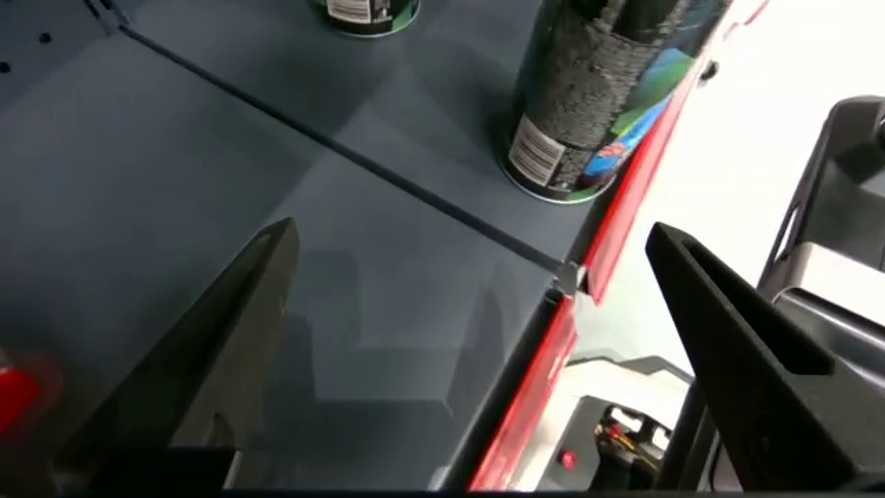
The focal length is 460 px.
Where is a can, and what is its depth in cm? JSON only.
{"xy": [613, 53], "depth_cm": 15.3}
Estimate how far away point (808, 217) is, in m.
0.409
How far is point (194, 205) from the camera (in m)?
0.227
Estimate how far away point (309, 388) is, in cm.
19.6
